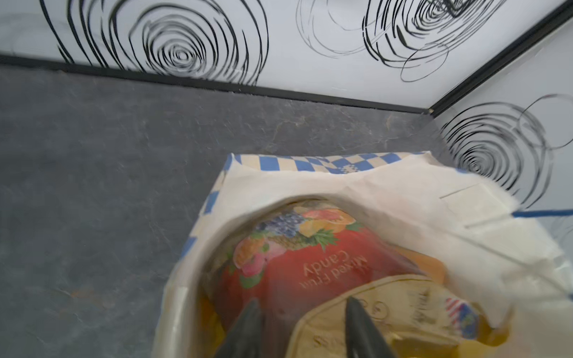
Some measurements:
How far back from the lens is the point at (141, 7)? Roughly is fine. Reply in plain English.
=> The point at (141, 7) has a depth from the camera of 351 millimetres.
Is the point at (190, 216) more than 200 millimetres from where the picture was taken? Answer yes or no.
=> yes
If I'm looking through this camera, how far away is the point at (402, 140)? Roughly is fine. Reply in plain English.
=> Along the camera's viewing axis, the point at (402, 140) is 614 millimetres out.
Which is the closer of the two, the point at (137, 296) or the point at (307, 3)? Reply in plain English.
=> Between the point at (137, 296) and the point at (307, 3), the lens is nearest to the point at (137, 296).
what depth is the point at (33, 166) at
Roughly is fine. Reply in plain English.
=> Relative to the camera, the point at (33, 166) sits at a depth of 307 millimetres.
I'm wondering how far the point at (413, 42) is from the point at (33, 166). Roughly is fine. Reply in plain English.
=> The actual distance between the point at (33, 166) and the point at (413, 42) is close to 676 millimetres.
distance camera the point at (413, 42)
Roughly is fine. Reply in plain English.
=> The distance between the lens and the point at (413, 42) is 509 millimetres.
